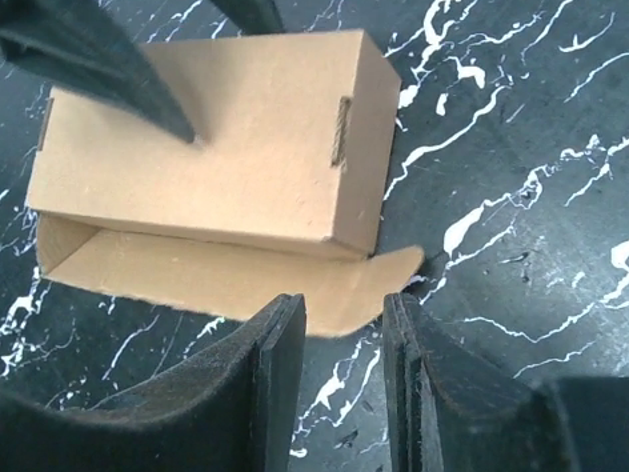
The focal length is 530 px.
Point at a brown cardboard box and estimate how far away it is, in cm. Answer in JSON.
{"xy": [259, 211], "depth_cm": 22.5}
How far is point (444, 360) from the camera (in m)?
0.090
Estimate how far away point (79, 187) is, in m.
0.266
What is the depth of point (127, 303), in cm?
31.0
